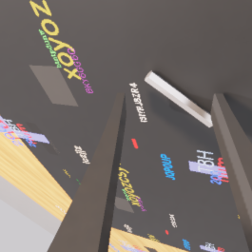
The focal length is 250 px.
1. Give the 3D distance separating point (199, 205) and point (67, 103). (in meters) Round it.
roughly 0.16 meters
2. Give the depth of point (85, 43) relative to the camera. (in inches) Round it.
Estimated at 6 inches.
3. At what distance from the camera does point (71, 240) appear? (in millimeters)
79 millimeters, roughly.
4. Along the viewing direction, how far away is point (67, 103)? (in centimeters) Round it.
20 centimeters.
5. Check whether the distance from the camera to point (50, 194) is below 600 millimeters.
Yes
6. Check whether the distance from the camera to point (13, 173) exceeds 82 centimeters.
No
